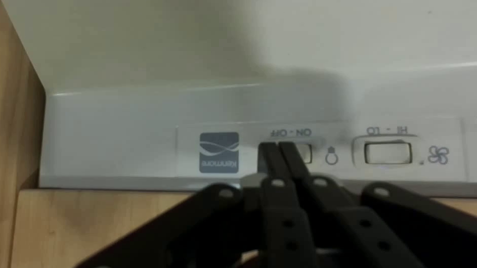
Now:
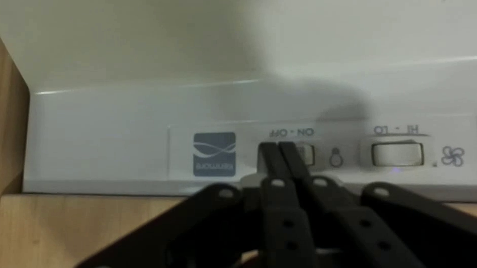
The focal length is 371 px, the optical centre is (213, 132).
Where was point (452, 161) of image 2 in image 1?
[438, 159]
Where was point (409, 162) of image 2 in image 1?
[399, 160]
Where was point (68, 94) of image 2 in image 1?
[81, 96]
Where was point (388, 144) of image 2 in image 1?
[380, 143]
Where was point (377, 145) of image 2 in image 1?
[369, 144]
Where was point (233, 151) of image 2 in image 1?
[236, 149]
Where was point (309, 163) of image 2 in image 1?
[307, 162]
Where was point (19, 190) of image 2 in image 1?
[36, 186]
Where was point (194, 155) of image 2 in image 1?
[201, 153]
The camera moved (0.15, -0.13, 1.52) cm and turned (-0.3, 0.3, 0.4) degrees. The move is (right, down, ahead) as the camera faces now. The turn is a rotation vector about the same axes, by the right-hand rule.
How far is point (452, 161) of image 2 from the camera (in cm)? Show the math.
Same point in image 1: (438, 159)
Lens distortion: small
Without the rotation = (438, 159) rotated by (0.3, -0.3, -0.4) degrees = (435, 155)
Disparity in x = 435 − 452 = -17 px
Pixels from centre = 435 − 213 = 222 px
Depth = (focal length × move right − pixels from centre × move ahead) ÷ disparity = (371 × 0.15 − 222 × 1.52) ÷ (-17) = (55.65 − 337.44) ÷ (-17) = -281.79 ÷ (-17) = 16.6 cm
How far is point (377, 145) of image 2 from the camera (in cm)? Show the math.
Same point in image 1: (369, 144)
Lens distortion: small
Without the rotation = (369, 144) rotated by (0.3, -0.3, -0.4) degrees = (367, 141)
Disparity in x = 367 − 377 = -10 px
Pixels from centre = 367 − 213 = 154 px
Depth = (focal length × move right − pixels from centre × move ahead) ÷ disparity = (371 × 0.15 − 154 × 1.52) ÷ (-10) = (55.65 − 234.08) ÷ (-10) = -178.43 ÷ (-10) = 17.8 cm
